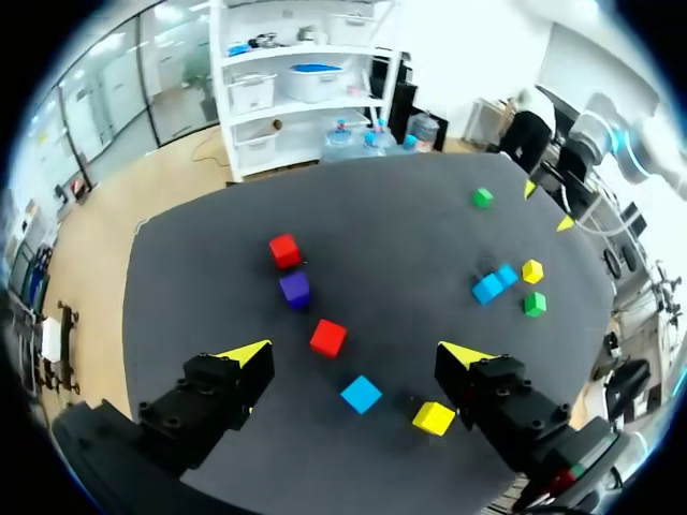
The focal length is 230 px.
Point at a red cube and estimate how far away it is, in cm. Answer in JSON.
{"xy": [327, 338], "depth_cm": 22.3}
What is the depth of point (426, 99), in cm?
189.6
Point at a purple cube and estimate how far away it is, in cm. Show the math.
Position in the image: (294, 284)
Endpoints: (290, 273), (304, 307)
Size in the image = sqrt((304 - 290)^2 + (307 - 273)^2) = 37 px
Actual size: about 4.4 cm
Distance from the camera = focal length * actual size / size in the image = 230 * 4.4 / 37 = 27.4 cm
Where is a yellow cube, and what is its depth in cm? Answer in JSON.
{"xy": [435, 417], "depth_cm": 18.2}
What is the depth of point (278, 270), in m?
0.294
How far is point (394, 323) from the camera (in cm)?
27.0
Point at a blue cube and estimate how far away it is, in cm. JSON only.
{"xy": [361, 394], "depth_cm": 19.5}
